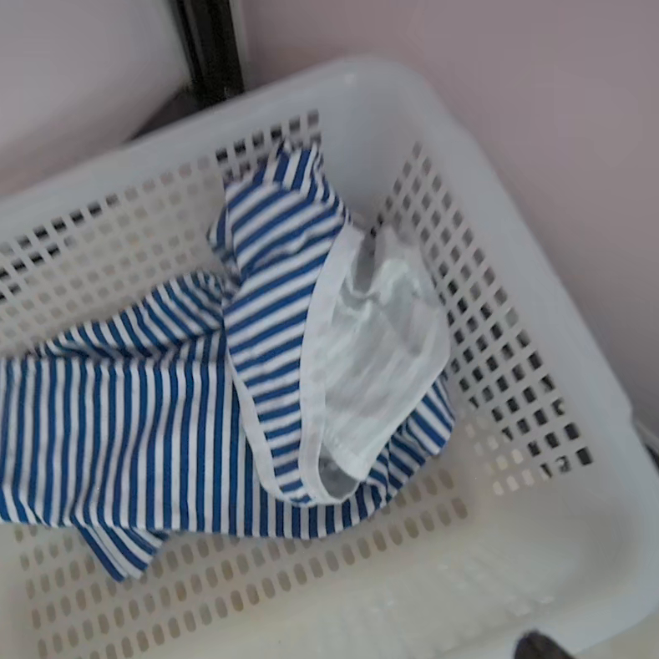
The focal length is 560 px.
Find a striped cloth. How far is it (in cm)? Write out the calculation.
Location: (133, 422)
Opposite edges: (125, 311), (293, 537)
Size in pixels = √((293 - 125)² + (537 - 311)²) = 282 px
Real size ≈ 16.4 cm
Depth = focal length × real size / size in pixels = 560 × 16.4 / 282 = 32.6 cm
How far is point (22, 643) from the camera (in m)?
0.325
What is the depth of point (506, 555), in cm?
26.2
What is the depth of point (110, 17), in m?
0.386
